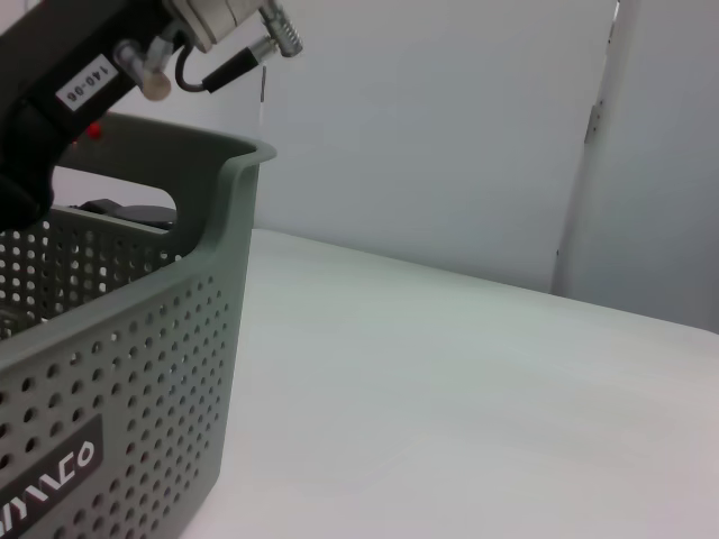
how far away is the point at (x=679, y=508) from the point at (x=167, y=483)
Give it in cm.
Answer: I'd say 31.9 cm.
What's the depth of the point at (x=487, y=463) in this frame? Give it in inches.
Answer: Approximately 17.9 in.
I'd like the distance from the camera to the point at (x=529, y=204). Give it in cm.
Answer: I'd estimate 83.6 cm.
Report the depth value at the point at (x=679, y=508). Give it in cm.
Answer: 43.5 cm, roughly.
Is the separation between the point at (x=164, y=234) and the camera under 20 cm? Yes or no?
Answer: No
